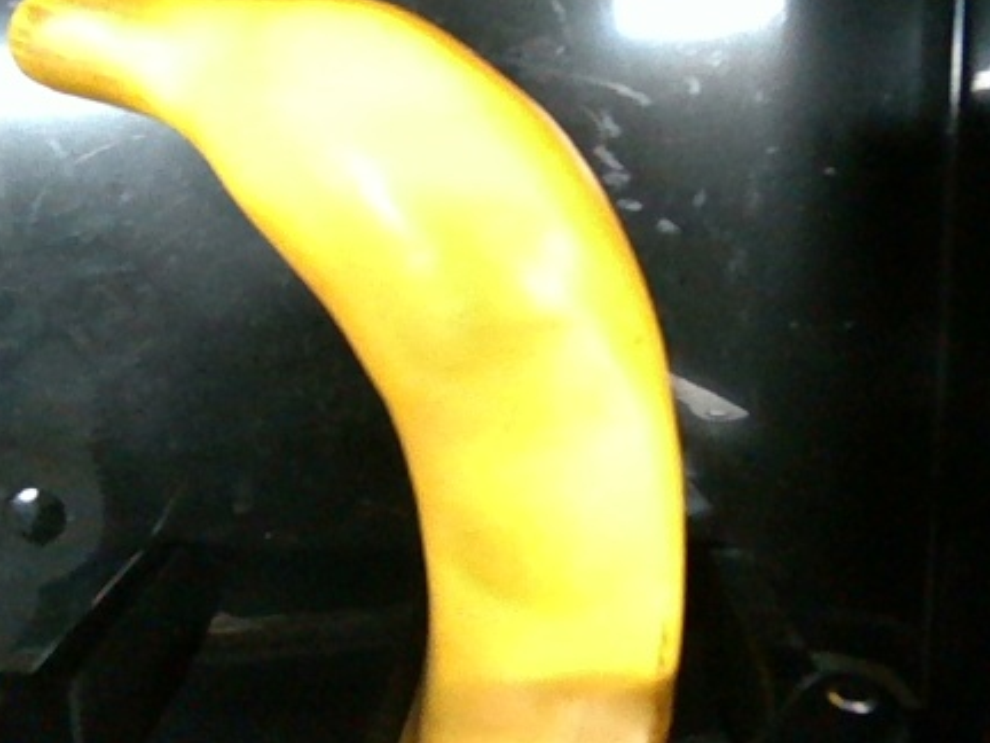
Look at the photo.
In the gripper frame, the vertical correction needed to align with the long curved yellow banana is 78 millimeters up.
